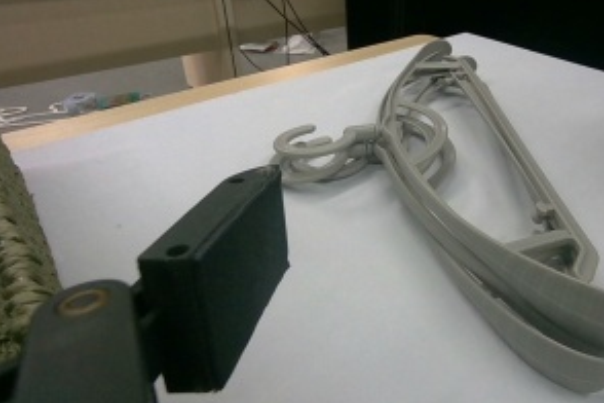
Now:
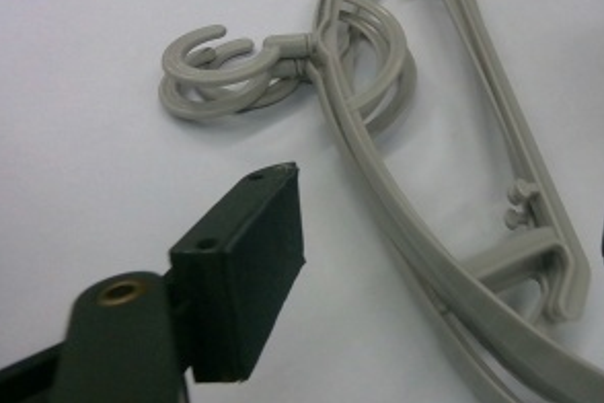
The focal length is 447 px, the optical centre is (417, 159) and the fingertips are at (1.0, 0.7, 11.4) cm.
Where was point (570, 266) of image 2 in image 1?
[581, 251]
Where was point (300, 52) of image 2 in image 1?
[370, 137]
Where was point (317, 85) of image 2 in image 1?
[383, 157]
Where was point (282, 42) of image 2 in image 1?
[357, 129]
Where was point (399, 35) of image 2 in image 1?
[442, 123]
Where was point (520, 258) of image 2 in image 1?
[542, 247]
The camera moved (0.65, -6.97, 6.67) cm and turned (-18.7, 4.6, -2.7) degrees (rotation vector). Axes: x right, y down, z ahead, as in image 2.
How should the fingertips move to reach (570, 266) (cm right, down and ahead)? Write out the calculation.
Match in image 1: (581, 251)
Lens distortion: small
With the camera's turn undone = (581, 251) rotated by (18.7, -4.6, 2.7) degrees = (538, 110)
Disparity in y = 110 - 266 = -156 px
Pixels from centre = 110 - 159 = -49 px
Depth = (focal length · move down - pixels from centre · move ahead) / disparity = (447 · (-6.97) - (-49) · 6.67) / (-156) = (-3115.59 - (-326.83)) / (-156) = -2788.76 / (-156) = 17.9 cm
Right of the camera = (x - centre x) · depth / focal length = (570 - 417) · 17.9 / 447 = 6.1 cm
Down from the camera = (y - centre y) · depth / focal length = (266 - 159) · 17.9 / 447 = 4.3 cm
From the fingertips = (right, down, depth) - fingertips = (6.1, 4.3, 17.9) - (1.0, 0.7, 11.4) = (5.1, 3.6, 6.5) cm
Between the fingers? no
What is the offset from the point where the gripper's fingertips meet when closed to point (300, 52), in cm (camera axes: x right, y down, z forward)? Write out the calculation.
Match in image 1: (370, 137)
Lens distortion: small
With the camera's turn undone = (370, 137) rotated by (18.7, -4.6, 2.7) degrees = (333, -22)
Disparity in y = -22 - 52 = -74 px
Pixels from centre = -22 - 159 = -181 px
Depth = (focal length · move down - pixels from centre · move ahead) / disparity = (447 · (-6.97) - (-181) · 6.67) / (-74) = (-3115.59 - (-1207.27)) / (-74) = -1908.32 / (-74) = 25.8 cm
Right of the camera = (x - centre x) · depth / focal length = (300 - 417) · 25.8 / 447 = -6.8 cm
Down from the camera = (y - centre y) · depth / focal length = (52 - 159) · 25.8 / 447 = -6.2 cm
From the fingertips = (right, down, depth) - fingertips = (-6.8, -6.2, 25.8) - (1.0, 0.7, 11.4) = (-7.8, -6.9, 14.4) cm
Between the fingers? no
